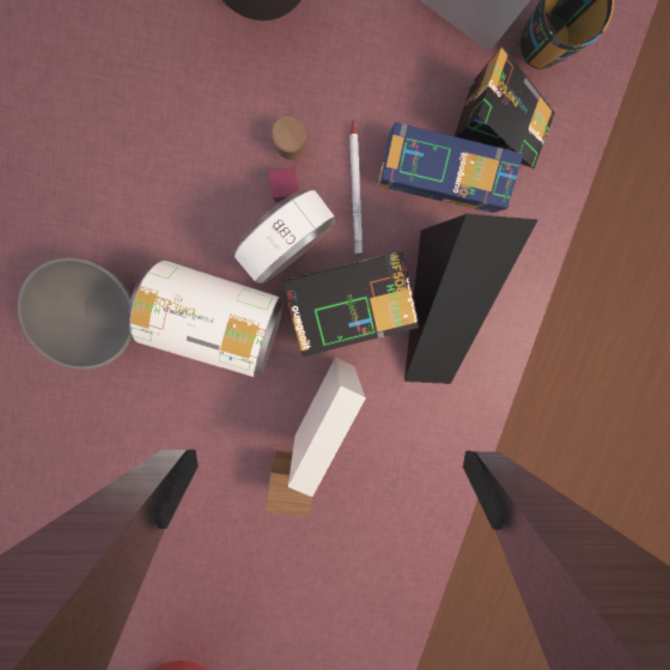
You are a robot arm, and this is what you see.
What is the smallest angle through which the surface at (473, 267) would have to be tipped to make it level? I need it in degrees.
35°

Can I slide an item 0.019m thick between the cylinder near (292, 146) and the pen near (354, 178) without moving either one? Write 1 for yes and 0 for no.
1

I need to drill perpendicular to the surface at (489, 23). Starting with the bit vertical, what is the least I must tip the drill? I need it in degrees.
90°

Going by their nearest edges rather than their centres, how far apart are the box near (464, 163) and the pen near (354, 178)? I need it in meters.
0.017m

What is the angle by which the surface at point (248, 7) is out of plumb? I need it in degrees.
0°

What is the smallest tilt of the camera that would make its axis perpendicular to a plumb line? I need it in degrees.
79°

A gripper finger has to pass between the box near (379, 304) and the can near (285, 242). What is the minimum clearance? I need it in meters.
0.009m

